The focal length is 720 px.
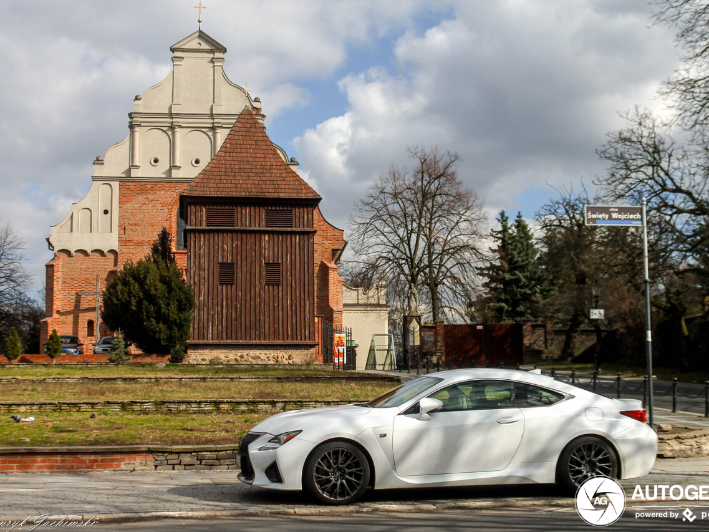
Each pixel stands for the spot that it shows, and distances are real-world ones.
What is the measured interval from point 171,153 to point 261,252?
62.9 ft

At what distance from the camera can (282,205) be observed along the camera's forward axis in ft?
105

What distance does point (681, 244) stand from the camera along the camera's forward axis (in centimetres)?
2867

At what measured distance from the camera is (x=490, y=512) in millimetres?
7233

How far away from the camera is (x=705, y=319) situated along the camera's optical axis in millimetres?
34630

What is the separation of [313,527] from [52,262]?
44799 mm

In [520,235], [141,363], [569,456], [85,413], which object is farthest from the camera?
[520,235]

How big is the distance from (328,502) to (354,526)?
935 mm

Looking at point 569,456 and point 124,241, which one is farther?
point 124,241

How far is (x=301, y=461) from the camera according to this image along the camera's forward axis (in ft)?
24.4

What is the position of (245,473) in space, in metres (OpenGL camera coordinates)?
(-1.19, -2.28, -7.92)

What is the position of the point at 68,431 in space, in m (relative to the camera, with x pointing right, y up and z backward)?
(-4.71, -2.74, -11.99)

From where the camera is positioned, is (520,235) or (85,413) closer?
(85,413)

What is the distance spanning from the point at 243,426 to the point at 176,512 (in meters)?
5.52

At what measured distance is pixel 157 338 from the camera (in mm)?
30001

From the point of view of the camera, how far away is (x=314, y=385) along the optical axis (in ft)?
64.4

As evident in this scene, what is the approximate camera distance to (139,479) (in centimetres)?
937

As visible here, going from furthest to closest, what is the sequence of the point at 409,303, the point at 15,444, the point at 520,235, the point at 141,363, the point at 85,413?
1. the point at 520,235
2. the point at 409,303
3. the point at 141,363
4. the point at 85,413
5. the point at 15,444

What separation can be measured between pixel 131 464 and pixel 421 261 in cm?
3892

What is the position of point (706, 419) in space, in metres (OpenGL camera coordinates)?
(8.26, -3.59, -16.70)

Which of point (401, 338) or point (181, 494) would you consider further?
point (401, 338)

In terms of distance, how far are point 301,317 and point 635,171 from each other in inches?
618

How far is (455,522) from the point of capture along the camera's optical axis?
675cm
